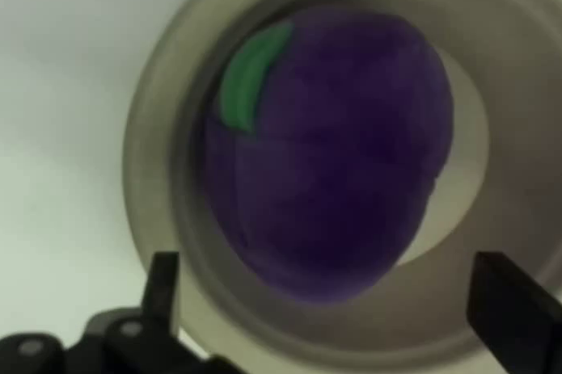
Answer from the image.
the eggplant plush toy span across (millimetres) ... 69
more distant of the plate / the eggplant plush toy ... plate
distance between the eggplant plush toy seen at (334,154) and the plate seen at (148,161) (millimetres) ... 65
